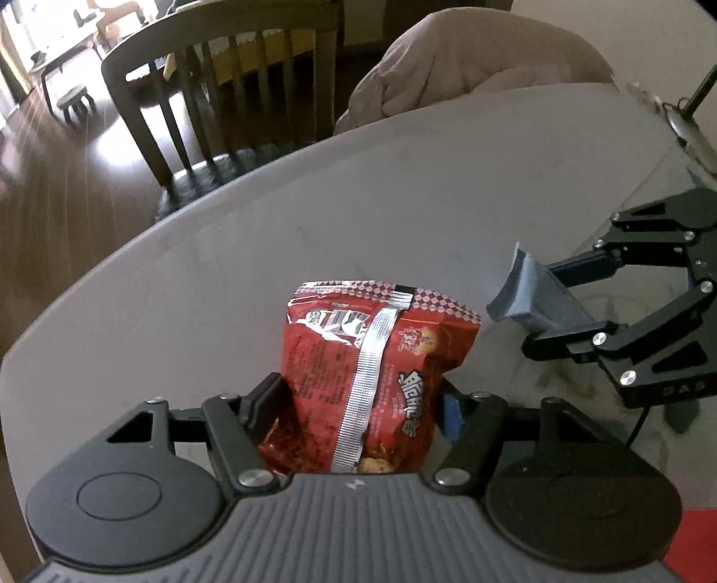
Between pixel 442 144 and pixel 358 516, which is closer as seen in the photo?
pixel 358 516

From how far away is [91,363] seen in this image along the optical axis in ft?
0.545

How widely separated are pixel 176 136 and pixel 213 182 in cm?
13.8

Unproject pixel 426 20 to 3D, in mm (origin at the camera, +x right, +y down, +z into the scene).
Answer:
(118, -452, 391)

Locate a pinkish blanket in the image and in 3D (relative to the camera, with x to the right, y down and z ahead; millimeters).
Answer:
[471, 72], at (197, -384, 444)

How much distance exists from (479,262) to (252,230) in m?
0.148

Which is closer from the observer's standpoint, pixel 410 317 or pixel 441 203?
pixel 410 317

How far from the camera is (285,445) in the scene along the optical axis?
0.396ft

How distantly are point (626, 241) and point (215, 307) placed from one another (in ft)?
0.843

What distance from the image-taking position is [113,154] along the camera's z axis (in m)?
1.303

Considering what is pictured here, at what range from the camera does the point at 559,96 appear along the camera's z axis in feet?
1.032

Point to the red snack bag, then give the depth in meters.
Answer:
(374, 377), 0.118 meters

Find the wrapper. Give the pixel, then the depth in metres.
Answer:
(533, 296), 0.170 metres

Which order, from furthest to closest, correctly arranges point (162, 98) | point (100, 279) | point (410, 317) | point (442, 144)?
point (162, 98) > point (442, 144) > point (100, 279) > point (410, 317)

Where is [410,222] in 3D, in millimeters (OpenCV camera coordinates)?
(37, -52, 215)

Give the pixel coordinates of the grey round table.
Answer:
(314, 215)

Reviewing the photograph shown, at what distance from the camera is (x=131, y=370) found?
0.549ft

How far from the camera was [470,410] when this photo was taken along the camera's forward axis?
99mm

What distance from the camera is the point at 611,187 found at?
251 mm

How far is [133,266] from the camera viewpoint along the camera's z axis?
194mm

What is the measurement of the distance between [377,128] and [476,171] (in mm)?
89
